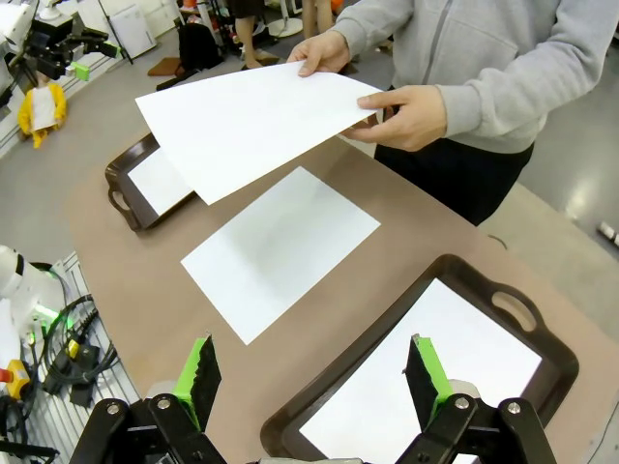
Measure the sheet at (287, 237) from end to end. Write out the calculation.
Physical size ≈ 29.0 cm
Opposite edges: (213, 304), (337, 193)
Size in the image = √((337 − 213)² + (304 − 193)²) = 166 px
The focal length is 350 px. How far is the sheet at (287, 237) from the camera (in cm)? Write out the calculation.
Depth = focal length × physical size ÷ size in the image = 350 × 29.0 ÷ 166 = 61.1 cm
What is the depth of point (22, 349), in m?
0.642
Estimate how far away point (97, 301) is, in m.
0.589
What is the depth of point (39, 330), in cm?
67.5
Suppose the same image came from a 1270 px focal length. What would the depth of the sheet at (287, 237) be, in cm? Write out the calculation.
Depth = focal length × physical size ÷ size in the image = 1270 × 29.0 ÷ 166 = 221.9 cm
